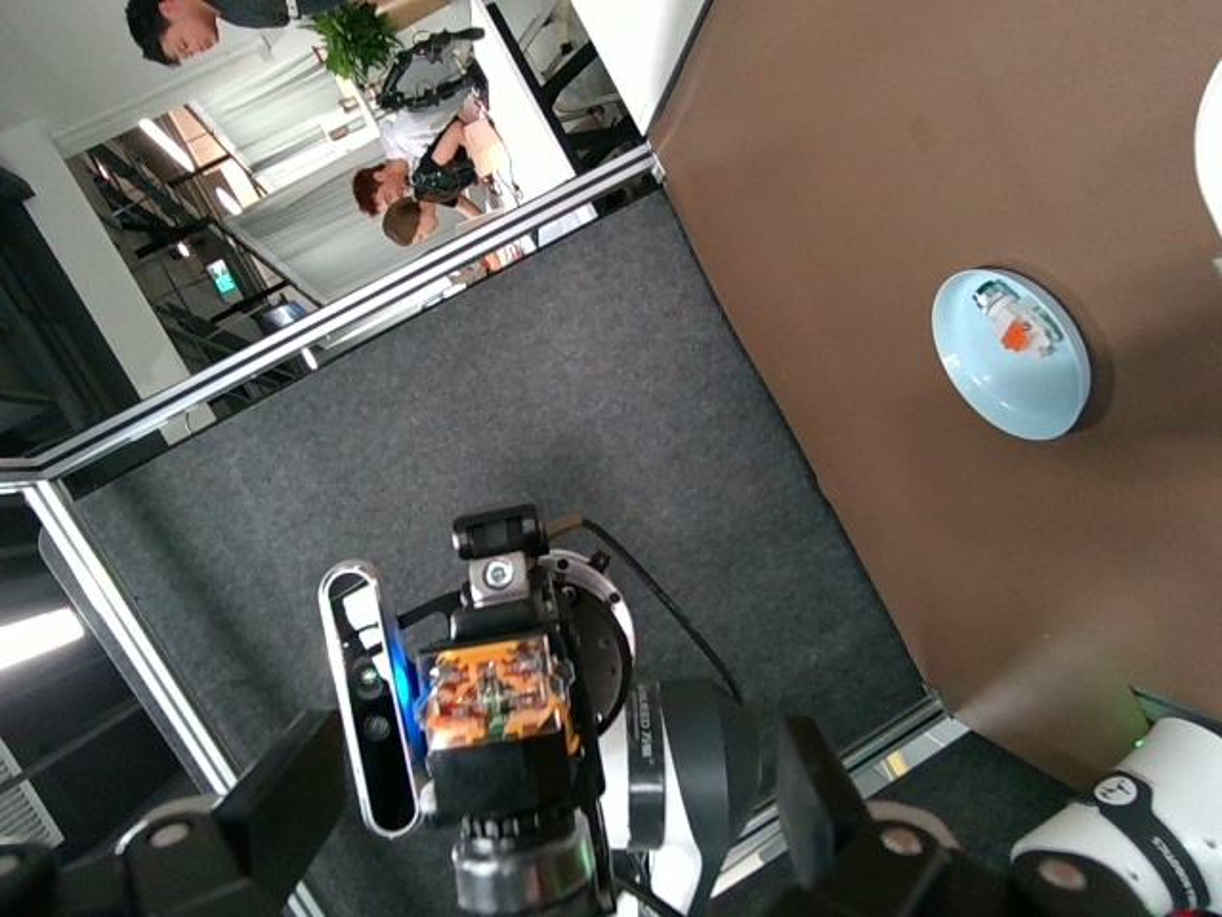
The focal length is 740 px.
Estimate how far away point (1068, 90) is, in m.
0.535
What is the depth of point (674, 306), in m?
1.400
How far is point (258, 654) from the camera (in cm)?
135.6
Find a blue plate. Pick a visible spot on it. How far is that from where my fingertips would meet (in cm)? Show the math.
Where the fingertips would meet: pixel (567, 731), depth: about 16.4 cm
Blue plate: pixel (1028, 396), depth: about 71.9 cm
Ahead = object depth - fingertip depth = 71.9 - 16.4 = 55.5 cm
Right of the fingertips: about 41.4 cm
Down from the fingertips: about -12.4 cm
Total distance = sqrt(ahead^2 + right^2 + down^2) = sqrt(55.5^2 + 41.4^2 + (-12.4)^2) = 70.3 cm
